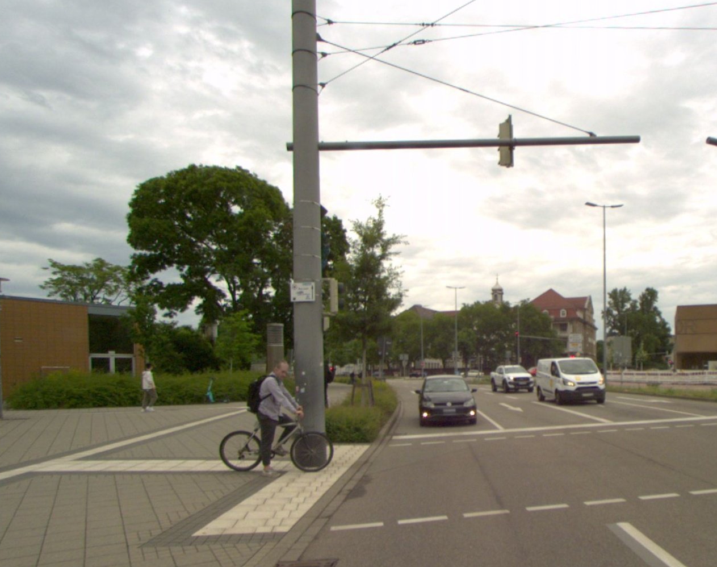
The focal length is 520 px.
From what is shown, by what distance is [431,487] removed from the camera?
23.5 feet

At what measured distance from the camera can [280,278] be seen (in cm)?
5035

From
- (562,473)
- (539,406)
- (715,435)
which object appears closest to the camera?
(562,473)

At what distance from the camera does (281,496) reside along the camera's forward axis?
714 cm

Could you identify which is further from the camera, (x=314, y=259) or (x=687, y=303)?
(x=687, y=303)

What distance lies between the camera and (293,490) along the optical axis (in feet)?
24.8

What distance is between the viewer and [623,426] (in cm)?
1214

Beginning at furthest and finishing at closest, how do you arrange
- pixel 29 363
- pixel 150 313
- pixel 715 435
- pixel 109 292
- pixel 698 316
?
pixel 109 292 > pixel 698 316 > pixel 29 363 > pixel 150 313 > pixel 715 435

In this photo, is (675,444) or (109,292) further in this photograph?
(109,292)

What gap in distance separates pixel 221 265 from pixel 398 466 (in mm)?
39272

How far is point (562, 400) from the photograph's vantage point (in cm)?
1923

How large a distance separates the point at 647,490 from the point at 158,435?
11.6 metres

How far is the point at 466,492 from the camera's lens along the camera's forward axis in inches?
265

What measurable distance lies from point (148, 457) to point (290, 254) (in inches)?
191

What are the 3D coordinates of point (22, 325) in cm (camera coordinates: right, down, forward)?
(-1572, 247, 3023)

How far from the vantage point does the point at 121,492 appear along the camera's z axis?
7662 millimetres

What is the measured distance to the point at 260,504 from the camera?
6792 millimetres

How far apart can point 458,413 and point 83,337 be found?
24.3 metres

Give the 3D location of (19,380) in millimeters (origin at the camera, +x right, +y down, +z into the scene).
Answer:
(-15894, 5128, 29668)

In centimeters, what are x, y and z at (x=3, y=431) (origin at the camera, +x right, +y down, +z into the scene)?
(-862, 392, 1521)

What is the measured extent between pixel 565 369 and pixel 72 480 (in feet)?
59.8

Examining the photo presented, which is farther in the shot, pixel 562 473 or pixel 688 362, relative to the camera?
pixel 688 362

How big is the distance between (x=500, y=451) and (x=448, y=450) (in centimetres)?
119
